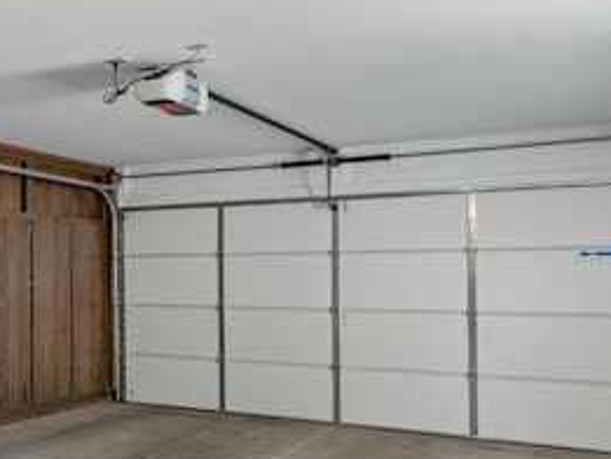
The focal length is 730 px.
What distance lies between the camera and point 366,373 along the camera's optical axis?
6.77m

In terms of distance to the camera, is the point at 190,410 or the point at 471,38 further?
the point at 190,410

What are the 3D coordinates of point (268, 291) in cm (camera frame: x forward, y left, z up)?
(727, 40, -64)

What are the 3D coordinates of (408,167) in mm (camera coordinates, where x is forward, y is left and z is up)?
(6816, -873, 519)

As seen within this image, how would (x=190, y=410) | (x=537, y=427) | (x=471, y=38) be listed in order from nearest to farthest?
(x=471, y=38) < (x=537, y=427) < (x=190, y=410)

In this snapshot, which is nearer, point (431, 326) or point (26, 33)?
point (26, 33)

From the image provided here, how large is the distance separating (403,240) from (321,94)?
2.17 metres

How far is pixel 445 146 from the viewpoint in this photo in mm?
6712

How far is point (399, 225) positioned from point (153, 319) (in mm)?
2808

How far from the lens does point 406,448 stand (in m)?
5.83

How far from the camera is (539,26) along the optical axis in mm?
3858

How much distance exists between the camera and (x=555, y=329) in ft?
20.5

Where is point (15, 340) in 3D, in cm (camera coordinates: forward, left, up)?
(642, 272, -103)

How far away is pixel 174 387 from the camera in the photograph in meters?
7.51

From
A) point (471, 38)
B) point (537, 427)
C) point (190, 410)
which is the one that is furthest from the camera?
point (190, 410)

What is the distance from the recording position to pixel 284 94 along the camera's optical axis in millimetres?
4958

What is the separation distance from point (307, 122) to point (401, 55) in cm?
171

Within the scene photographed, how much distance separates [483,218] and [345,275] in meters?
1.30

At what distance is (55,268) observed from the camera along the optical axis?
7054 mm

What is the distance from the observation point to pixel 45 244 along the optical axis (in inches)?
274

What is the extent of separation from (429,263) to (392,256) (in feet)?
1.12

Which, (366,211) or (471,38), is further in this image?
(366,211)

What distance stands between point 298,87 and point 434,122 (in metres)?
1.64
